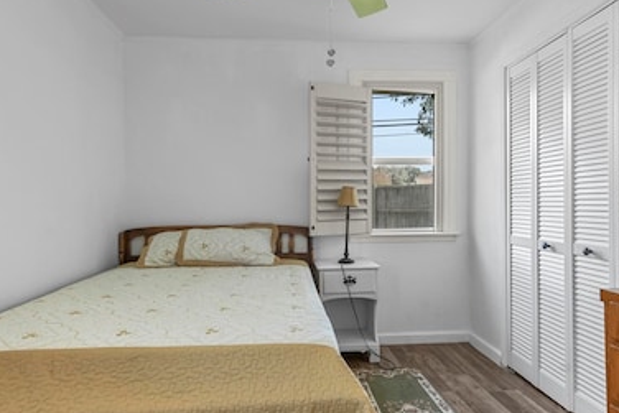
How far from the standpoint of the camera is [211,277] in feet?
9.51

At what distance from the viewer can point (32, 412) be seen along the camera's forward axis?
131 centimetres

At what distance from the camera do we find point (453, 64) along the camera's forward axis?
12.9ft

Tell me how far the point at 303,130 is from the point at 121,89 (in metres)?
1.46

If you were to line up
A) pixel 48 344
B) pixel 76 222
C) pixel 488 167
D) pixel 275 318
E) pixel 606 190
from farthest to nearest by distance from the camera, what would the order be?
pixel 488 167, pixel 76 222, pixel 606 190, pixel 275 318, pixel 48 344

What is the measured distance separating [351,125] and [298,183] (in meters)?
0.62

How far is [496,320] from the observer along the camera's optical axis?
11.4ft

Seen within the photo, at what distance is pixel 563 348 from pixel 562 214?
2.43 feet

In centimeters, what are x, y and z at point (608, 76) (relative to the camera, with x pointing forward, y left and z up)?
(228, -144, 63)

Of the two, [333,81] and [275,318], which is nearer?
[275,318]

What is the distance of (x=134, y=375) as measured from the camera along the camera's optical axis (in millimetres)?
1448

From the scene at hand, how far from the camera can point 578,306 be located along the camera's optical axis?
2.53 m

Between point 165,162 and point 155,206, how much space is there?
1.19ft

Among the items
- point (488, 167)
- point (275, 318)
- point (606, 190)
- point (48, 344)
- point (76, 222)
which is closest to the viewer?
point (48, 344)

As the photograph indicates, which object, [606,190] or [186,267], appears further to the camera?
[186,267]

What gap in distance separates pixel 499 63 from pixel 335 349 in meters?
2.66

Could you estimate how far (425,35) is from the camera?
3.70 meters

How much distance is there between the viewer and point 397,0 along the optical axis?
3.04 meters

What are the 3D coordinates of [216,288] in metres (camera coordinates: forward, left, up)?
(2.55, 0.50, -0.44)

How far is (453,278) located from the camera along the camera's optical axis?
393 cm

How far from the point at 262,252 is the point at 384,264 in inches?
42.0

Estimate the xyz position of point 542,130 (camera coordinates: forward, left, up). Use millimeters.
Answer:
(2893, -1424, 465)

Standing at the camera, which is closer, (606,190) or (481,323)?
(606,190)
